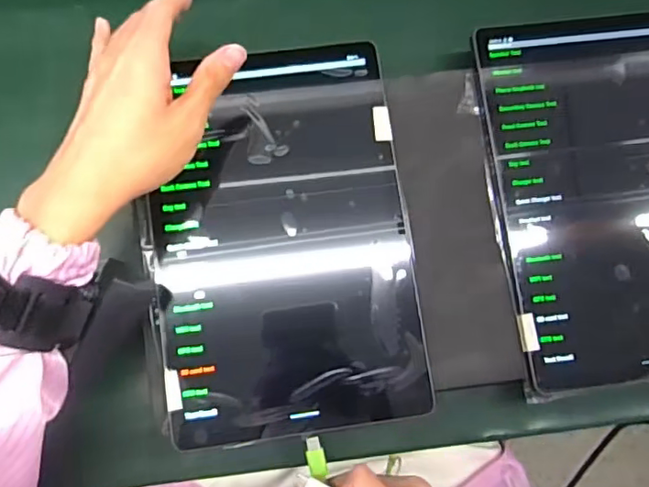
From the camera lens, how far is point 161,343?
35.0 cm

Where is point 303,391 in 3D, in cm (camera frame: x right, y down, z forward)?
(-1.3, 9.4, 35.5)

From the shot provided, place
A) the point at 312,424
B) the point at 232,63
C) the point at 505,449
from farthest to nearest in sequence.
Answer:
1. the point at 505,449
2. the point at 312,424
3. the point at 232,63

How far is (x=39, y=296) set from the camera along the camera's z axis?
0.266 metres

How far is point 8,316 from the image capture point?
0.847 ft

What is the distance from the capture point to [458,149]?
1.311 ft

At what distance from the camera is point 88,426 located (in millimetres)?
370

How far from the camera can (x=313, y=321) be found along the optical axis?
0.359 metres

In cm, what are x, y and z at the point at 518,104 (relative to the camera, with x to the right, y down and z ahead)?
(13.4, -9.7, 39.5)

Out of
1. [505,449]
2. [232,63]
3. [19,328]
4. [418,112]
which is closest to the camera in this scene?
[19,328]

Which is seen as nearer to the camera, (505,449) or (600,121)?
(600,121)

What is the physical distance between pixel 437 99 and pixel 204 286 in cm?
20.7

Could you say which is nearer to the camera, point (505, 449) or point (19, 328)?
point (19, 328)

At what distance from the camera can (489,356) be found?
38.5cm

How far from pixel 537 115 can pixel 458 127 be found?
0.055 m

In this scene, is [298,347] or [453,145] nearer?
[298,347]

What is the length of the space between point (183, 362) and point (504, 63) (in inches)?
11.81

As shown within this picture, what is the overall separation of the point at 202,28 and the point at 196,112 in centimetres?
23.4

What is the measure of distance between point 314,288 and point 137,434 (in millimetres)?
162

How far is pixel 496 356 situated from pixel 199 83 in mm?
260

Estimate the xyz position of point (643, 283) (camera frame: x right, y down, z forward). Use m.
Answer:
(0.214, 0.027, 0.387)

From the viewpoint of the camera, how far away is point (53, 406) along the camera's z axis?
302 mm

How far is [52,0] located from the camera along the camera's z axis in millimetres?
445
